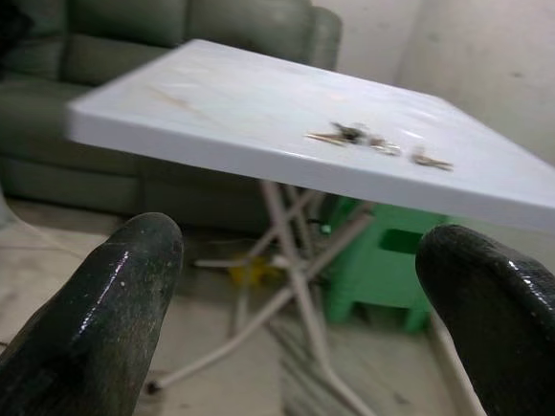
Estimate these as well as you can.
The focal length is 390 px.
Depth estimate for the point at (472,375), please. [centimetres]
about 8.1 centimetres

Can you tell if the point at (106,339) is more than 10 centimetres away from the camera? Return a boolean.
false

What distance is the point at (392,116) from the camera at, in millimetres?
about 799 millimetres

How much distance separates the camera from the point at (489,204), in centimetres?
about 51.2 centimetres

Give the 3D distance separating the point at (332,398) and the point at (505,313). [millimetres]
about 1043 millimetres

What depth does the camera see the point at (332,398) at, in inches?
about 39.3 inches

